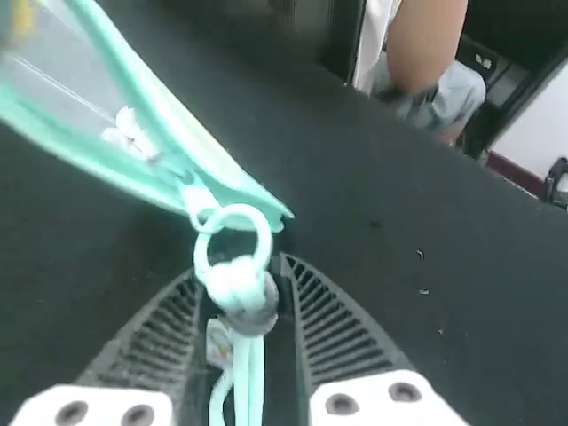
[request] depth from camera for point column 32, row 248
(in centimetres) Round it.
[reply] I'd say 25 cm.
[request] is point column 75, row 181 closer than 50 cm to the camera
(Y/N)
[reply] Y.
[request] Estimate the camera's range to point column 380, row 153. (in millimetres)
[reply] Somewhere near 374 mm.
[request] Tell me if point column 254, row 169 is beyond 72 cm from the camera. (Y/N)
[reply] N.
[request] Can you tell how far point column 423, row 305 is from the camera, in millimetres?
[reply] 293 mm, roughly.
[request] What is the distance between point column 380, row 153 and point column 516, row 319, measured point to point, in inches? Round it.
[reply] I get 7 in.
